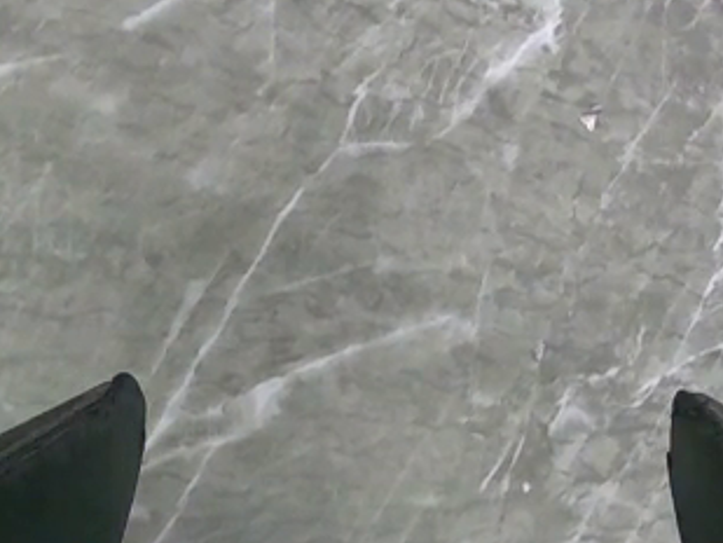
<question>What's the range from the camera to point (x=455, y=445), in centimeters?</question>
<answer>approximately 35.5 centimeters</answer>
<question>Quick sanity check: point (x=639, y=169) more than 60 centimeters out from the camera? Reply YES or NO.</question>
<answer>NO</answer>
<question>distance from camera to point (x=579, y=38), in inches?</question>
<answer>approximately 15.4 inches</answer>
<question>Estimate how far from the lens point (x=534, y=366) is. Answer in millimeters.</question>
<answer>approximately 375 millimeters</answer>
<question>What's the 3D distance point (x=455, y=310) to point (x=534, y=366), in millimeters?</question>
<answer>approximately 46 millimeters</answer>
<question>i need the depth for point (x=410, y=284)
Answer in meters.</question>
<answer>approximately 0.349 meters</answer>
